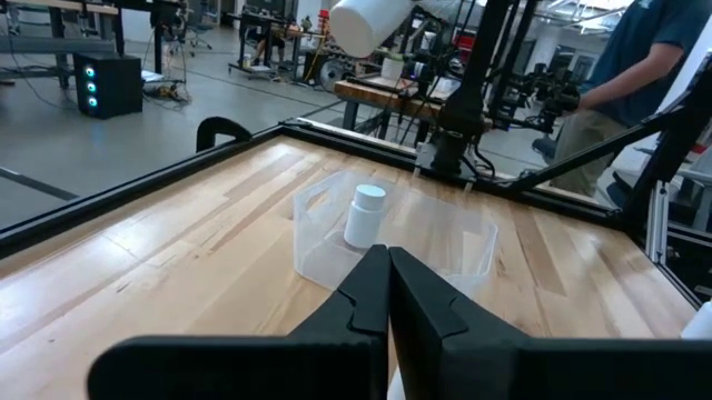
Seen from the camera, the spot at 30,76 lies further off than the spot at 48,150 by about 71 cm.
The depth at the spot at 619,281 is 51 cm.
The vector from the spot at 73,97 to the spot at 250,318 has a length of 422 cm.
Of the spot at 250,318 and the spot at 73,97, the one farther from the camera is the spot at 73,97.
From the lens, the spot at 690,175 is about 187 cm away.
Measured from the camera, the spot at 88,171 is 224 cm away.
The distance separating the spot at 30,76 and the spot at 88,171 is roughly 170 cm.
